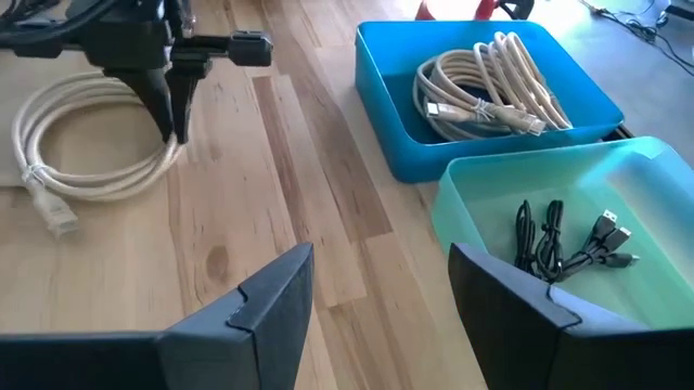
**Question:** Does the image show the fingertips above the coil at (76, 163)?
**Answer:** No.

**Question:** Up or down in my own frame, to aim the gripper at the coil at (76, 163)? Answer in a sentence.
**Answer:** Move the gripper down.

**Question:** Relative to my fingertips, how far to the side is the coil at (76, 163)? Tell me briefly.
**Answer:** Should be 10.2 inches to the left.

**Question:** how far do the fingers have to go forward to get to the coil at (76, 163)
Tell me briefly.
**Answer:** About 8.1 inches, forward only.

